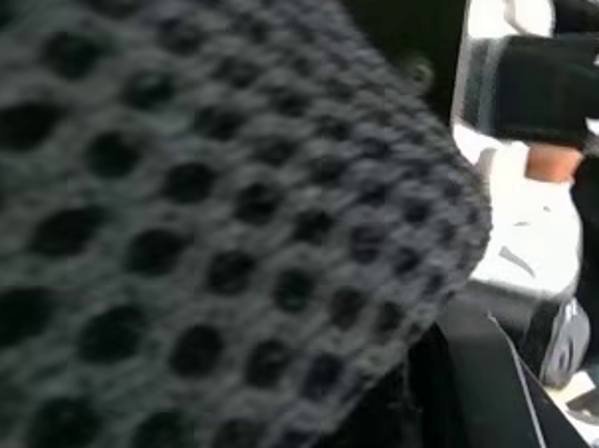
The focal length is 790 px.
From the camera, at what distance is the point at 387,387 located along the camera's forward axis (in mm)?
69

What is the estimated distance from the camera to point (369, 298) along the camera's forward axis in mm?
67

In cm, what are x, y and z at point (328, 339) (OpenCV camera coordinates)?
(0.2, 1.0, 6.5)

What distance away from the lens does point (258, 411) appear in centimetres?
6.3

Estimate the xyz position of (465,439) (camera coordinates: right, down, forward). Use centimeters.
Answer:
(1.4, 1.8, 6.3)

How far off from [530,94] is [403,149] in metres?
0.075

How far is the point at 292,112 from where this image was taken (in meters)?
0.068

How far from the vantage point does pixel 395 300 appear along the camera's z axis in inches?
2.70

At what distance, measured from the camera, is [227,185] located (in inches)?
2.46

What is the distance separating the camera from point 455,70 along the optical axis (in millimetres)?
143

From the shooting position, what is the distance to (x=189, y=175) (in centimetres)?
6.2

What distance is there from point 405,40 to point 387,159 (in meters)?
0.083

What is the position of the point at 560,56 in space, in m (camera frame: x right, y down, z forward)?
(0.046, -0.029, 0.137)

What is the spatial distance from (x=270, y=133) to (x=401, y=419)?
27mm

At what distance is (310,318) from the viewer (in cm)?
6.4
